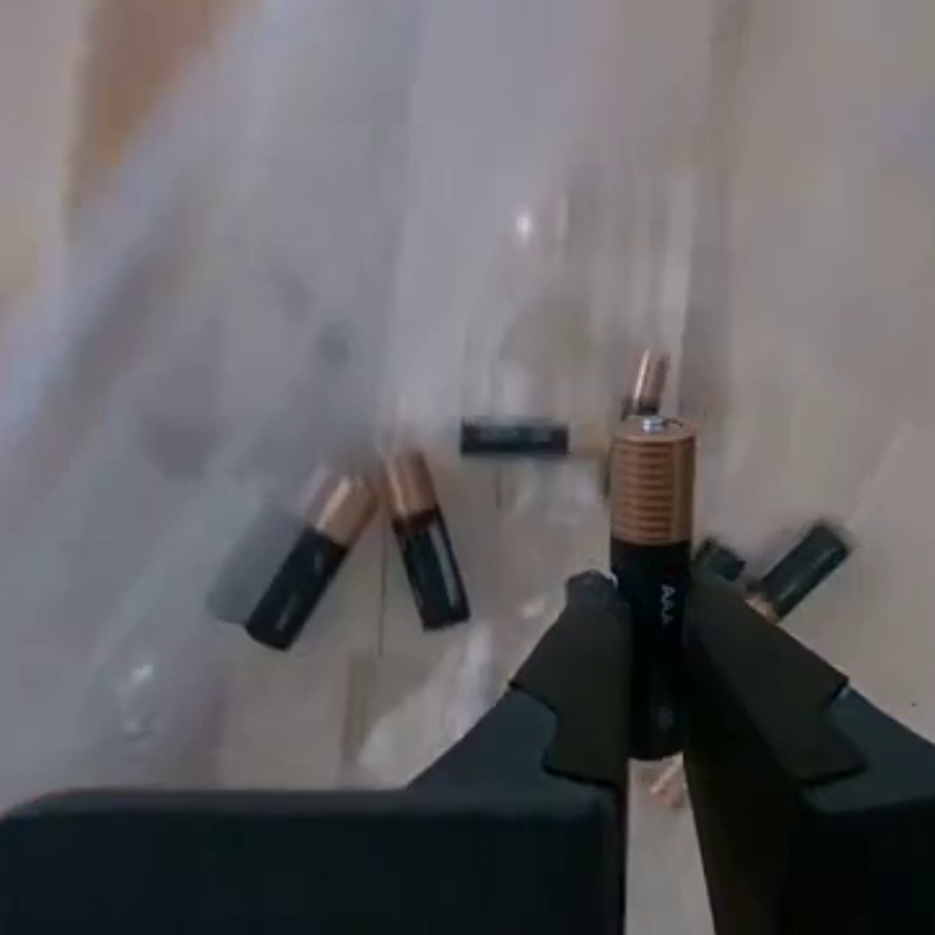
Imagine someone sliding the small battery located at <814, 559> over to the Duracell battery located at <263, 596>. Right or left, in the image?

left

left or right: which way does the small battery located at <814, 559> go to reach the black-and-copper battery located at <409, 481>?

left

